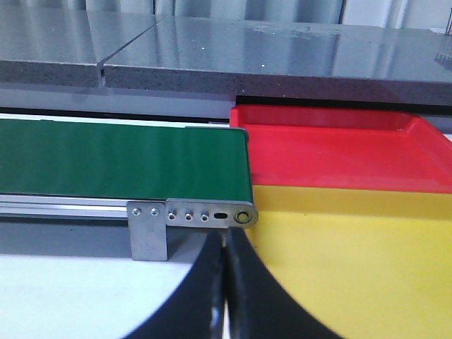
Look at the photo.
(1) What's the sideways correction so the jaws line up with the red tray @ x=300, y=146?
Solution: right 114 millimetres
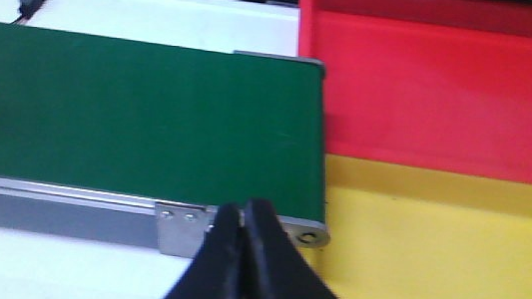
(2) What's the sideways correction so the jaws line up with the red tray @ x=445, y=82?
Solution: right 203 millimetres
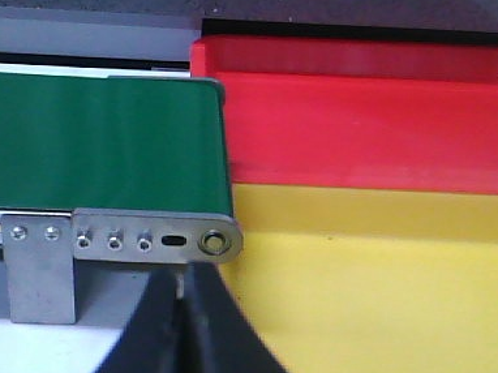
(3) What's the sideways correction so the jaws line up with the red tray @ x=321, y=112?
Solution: right 114 millimetres
